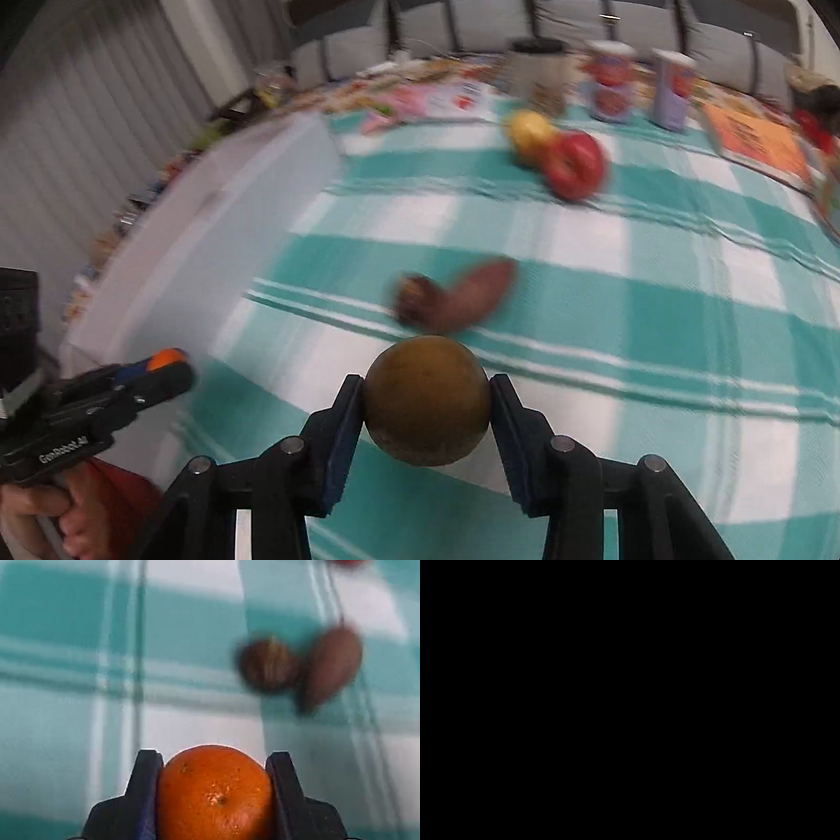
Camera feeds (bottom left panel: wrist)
Query: I'm about to grab the dark round fruit at (266, 665). How wide is it?
Result: 4.2 centimeters
Query: depth of the checked cloth at (101, 620)
Result: 29.2 centimeters
